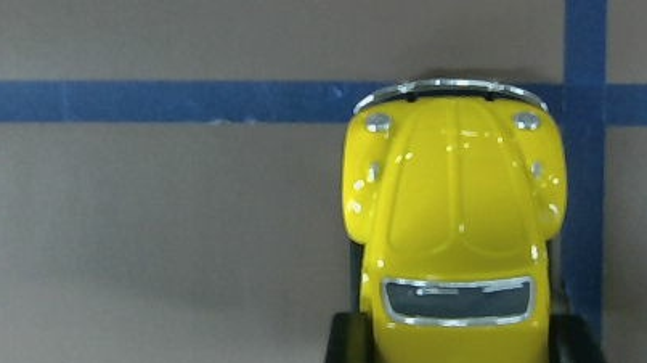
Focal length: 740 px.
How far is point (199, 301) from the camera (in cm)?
17.9
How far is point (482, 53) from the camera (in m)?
0.176
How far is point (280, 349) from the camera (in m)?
0.180
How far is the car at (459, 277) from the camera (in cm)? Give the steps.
Real size ~ 3.6 cm
Opposite edges: (362, 277), (549, 277)
Size in pixels = 549 - 362 = 187 px
Depth = focal length * real size / size in pixels = 740 * 3.6 / 187 = 14.2 cm
